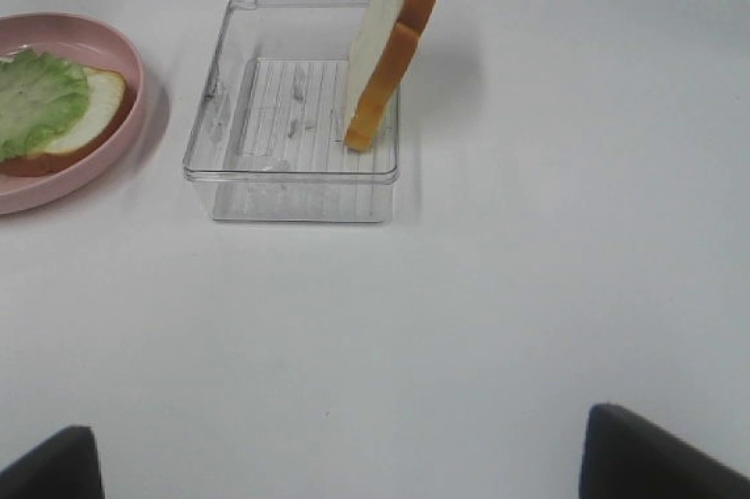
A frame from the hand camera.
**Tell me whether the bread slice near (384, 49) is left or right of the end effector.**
Right, as far as I can tell.

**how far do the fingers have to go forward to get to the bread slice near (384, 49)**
12.3 in ahead.

